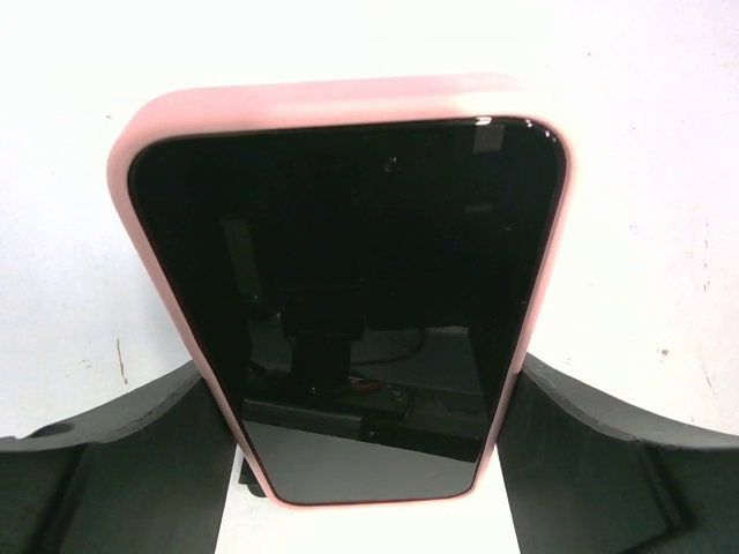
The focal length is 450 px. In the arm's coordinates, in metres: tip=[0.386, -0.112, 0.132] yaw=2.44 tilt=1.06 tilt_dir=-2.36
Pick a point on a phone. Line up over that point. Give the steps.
Phone: at (367, 300)
Where the gripper would land: (367, 334)
Error right in the picture ≈ -0.007 m
Error up in the picture ≈ 0.005 m
Picture right, in the arm's axes = (cos(yaw), sin(yaw)) = (cos(2.44), sin(2.44)) = (-0.764, 0.645)
Picture up, in the arm's axes = (-sin(yaw), cos(yaw)) = (-0.645, -0.764)
Move = error right × picture right + error up × picture up = -0.007 × (-0.764, 0.645) + 0.005 × (-0.645, -0.764) = (0.002, -0.008) m
Target = tip + move = (0.386, -0.112) + (0.002, -0.008) = (0.388, -0.120) m
Length of the move = √(0.002² + (-0.008)²) = 0.008 m
Already lined up (within 0.02 m)? 0.008 < 0.02, so yes
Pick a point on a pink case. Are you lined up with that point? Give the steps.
Pink case: at (335, 105)
Where the gripper would land: (367, 334)
Error right in the picture ≈ -0.016 m
Error up in the picture ≈ 0.031 m
Picture right, in the arm's axes = (cos(yaw), sin(yaw)) = (cos(2.44), sin(2.44)) = (-0.764, 0.645)
Picture up, in the arm's axes = (-sin(yaw), cos(yaw)) = (-0.645, -0.764)
Move = error right × picture right + error up × picture up = -0.016 × (-0.764, 0.645) + 0.031 × (-0.645, -0.764) = (-0.008, -0.034) m
Target = tip + move = (0.386, -0.112) + (-0.008, -0.034) = (0.378, -0.146) m
Length of the move = √((-0.008)² + (-0.034)²) = 0.035 m
Lined up (within 0.02 m)? 0.035 ≥ 0.02, so no
